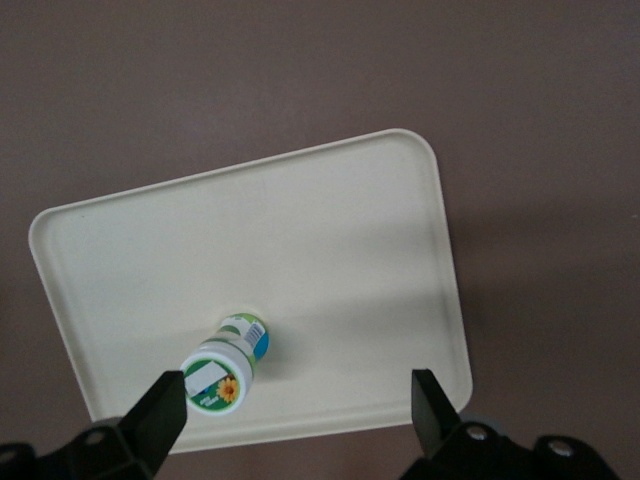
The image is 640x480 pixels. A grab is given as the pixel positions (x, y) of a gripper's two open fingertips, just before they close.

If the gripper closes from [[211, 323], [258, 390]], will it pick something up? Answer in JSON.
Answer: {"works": true}

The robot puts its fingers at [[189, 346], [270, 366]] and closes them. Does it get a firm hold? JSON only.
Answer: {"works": true}

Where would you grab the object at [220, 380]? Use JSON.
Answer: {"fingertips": [[187, 335], [265, 387]]}

